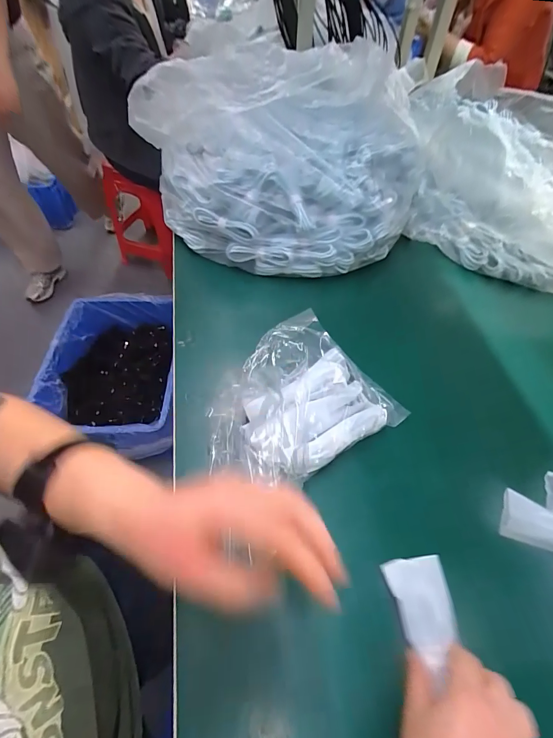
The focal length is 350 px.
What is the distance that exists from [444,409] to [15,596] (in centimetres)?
79.4

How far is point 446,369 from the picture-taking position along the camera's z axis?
2.519 feet

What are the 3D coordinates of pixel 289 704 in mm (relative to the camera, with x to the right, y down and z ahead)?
(12, 311, 328)

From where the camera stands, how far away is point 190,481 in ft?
0.821

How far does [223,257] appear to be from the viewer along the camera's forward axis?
608mm

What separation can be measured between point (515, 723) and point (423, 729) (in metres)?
0.069

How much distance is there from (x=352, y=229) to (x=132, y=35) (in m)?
1.043

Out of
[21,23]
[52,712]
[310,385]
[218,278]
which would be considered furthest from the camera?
[21,23]

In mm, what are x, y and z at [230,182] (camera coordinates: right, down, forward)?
(-71, -288, 547)

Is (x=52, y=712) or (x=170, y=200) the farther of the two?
(x=170, y=200)

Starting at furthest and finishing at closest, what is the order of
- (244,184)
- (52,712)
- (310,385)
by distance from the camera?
1. (244,184)
2. (310,385)
3. (52,712)

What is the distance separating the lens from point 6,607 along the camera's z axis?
0.242 metres

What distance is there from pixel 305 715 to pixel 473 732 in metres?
0.153

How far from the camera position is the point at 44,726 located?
231 millimetres

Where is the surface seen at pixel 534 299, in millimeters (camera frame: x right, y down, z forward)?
(475, -128, 650)

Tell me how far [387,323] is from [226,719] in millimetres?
643

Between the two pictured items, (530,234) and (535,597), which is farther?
(535,597)

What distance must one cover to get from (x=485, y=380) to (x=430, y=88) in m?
0.726

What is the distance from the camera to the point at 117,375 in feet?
3.951

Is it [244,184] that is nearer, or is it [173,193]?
[244,184]

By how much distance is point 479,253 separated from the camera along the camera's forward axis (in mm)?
619

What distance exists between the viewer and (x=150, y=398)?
1.168 metres

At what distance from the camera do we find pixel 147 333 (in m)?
1.304
